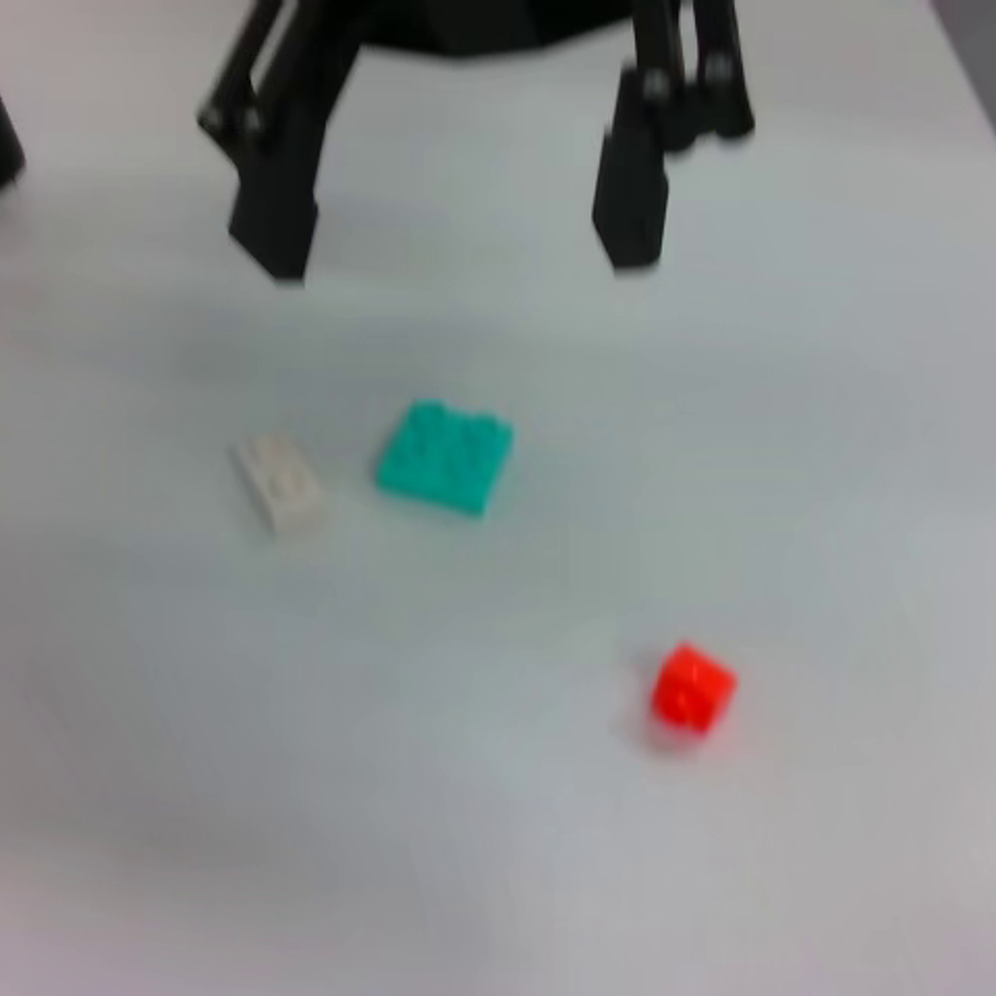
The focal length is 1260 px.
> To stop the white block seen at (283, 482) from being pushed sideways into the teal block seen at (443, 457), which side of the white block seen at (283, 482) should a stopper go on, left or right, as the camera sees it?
right
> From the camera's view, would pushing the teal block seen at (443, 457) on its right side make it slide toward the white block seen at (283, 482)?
yes
